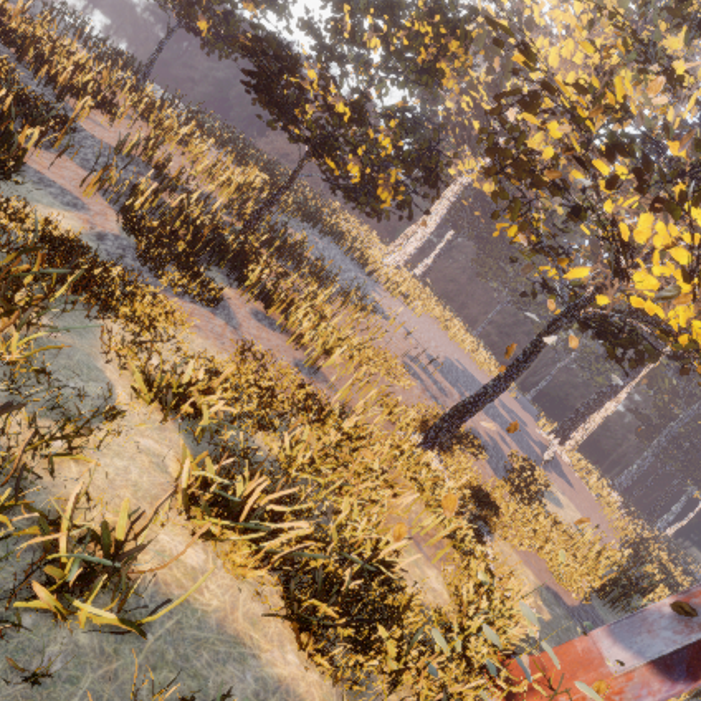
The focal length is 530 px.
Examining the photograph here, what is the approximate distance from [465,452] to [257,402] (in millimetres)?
11316

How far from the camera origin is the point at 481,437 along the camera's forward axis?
2546 cm

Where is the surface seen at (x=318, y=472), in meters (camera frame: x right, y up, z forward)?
(-0.67, -2.81, 12.05)

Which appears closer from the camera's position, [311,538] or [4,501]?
[4,501]

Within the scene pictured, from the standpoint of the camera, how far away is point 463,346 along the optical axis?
1868 inches

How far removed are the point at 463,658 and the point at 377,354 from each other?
13.9 meters

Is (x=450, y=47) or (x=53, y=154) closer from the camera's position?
(x=53, y=154)

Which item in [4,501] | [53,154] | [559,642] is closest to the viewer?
[4,501]

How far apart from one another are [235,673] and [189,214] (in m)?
16.7

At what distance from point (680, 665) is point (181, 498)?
372 inches

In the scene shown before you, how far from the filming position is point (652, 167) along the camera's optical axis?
12.5 m

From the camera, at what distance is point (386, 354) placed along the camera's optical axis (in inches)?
879

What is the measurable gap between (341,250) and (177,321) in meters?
25.0

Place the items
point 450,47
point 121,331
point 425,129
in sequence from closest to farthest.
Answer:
point 121,331 < point 450,47 < point 425,129

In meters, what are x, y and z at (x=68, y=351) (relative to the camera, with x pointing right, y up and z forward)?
(-4.52, -0.06, 9.16)

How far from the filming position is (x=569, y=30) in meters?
45.6

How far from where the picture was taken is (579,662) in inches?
388

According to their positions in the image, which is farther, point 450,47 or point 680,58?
point 450,47

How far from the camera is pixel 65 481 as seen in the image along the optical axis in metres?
6.69

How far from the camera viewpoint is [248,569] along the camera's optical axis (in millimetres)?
7319

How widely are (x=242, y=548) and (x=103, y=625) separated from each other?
2.13 m

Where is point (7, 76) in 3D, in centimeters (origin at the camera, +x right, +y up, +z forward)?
(-1049, 840, 1822)

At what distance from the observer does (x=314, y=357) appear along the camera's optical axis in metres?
18.2
